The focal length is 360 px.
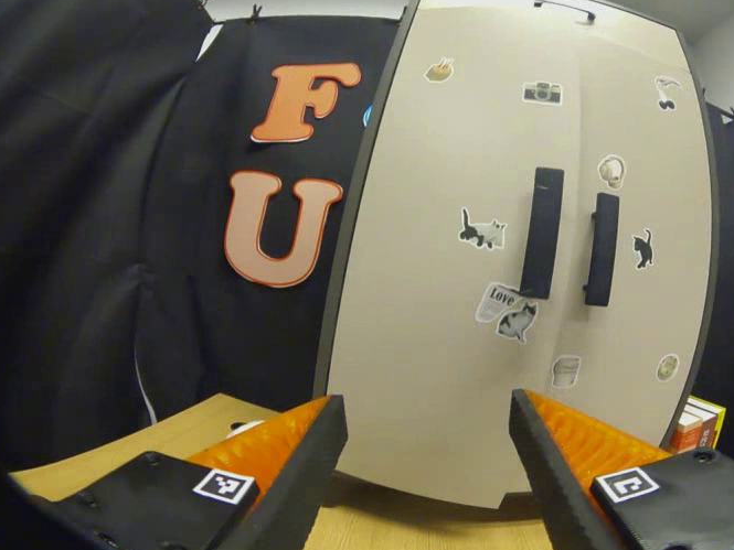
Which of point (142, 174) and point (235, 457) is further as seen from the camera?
point (142, 174)

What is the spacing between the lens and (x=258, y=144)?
0.93m

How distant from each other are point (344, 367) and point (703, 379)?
4.014ft

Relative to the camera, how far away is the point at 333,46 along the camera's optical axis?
0.90 metres

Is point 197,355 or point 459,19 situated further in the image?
point 197,355

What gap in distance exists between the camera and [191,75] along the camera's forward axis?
35.54 inches

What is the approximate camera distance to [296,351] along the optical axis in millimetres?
951

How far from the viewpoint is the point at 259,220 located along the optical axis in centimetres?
92.0

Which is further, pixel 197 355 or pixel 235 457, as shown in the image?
pixel 197 355

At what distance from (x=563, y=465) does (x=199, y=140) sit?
1141 millimetres

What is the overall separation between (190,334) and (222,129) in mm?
709

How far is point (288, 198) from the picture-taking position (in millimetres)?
916

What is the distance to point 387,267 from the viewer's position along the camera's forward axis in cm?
38.6

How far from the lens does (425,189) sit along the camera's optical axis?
37.6cm

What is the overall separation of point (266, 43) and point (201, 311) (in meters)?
1.00

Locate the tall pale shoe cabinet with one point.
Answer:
[442, 364]

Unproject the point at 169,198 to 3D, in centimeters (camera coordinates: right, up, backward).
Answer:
(-59.3, 22.9, -91.0)

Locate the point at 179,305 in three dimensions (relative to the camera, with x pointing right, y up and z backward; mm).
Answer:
(-568, -119, -962)
